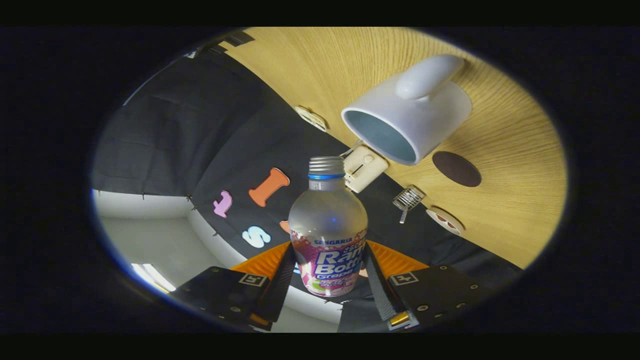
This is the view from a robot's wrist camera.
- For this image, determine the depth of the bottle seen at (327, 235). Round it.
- roughly 10 centimetres
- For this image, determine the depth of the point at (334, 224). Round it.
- roughly 10 centimetres
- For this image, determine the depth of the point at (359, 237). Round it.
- roughly 11 centimetres
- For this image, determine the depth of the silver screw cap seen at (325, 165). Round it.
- roughly 11 centimetres
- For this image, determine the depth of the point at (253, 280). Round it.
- roughly 7 centimetres
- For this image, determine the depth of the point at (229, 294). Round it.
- roughly 5 centimetres
